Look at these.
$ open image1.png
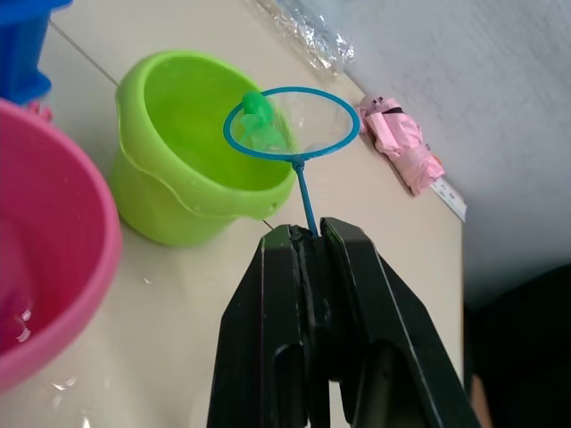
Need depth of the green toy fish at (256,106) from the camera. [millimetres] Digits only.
191
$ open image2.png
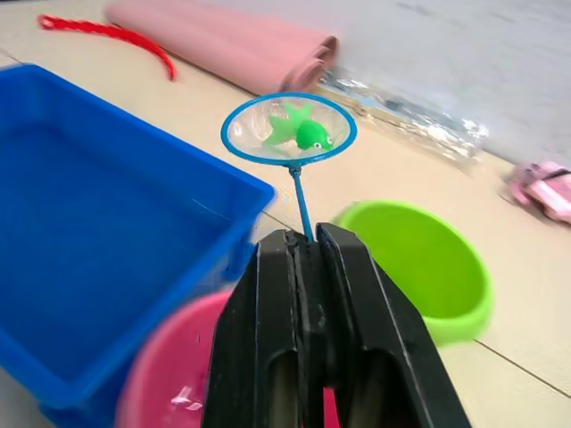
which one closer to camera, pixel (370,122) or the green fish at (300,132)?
green fish at (300,132)
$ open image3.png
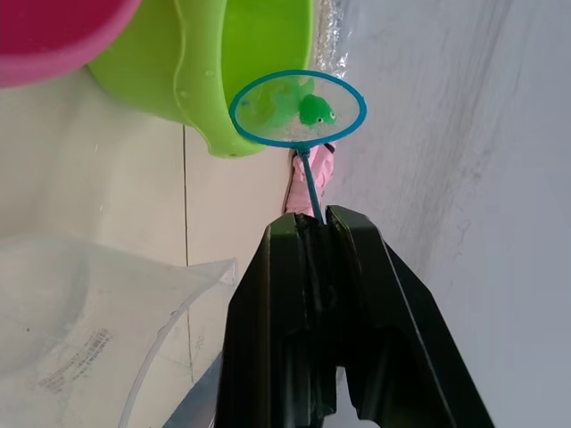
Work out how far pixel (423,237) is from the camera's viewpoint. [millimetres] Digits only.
701
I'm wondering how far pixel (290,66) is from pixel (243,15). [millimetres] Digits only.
42
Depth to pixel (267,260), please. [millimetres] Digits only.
67
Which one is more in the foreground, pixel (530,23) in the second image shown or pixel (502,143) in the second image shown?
pixel (530,23) in the second image shown
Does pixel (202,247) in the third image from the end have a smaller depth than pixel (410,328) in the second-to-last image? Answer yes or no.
No.
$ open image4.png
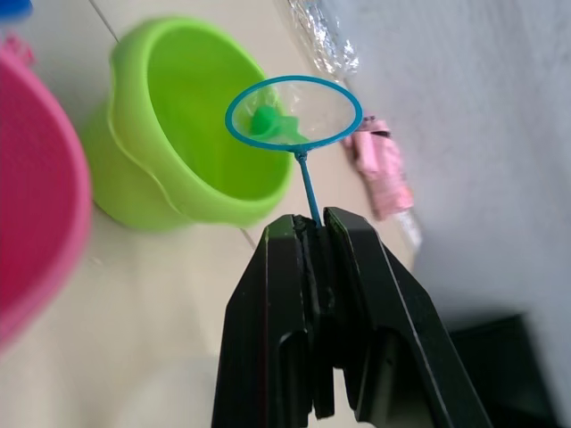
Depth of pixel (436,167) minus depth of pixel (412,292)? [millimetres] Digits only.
601
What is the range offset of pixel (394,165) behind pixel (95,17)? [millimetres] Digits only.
306
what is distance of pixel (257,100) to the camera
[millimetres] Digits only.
192
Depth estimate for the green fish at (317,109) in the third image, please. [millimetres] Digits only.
172
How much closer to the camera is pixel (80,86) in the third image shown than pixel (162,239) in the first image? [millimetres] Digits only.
61
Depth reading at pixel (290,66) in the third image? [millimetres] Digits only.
212
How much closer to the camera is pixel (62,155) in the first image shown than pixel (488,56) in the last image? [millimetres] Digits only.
398
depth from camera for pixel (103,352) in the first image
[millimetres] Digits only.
196
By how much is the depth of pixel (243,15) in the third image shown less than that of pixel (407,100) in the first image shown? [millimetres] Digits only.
441
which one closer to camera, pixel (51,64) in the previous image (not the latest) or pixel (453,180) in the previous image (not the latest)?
pixel (51,64) in the previous image (not the latest)
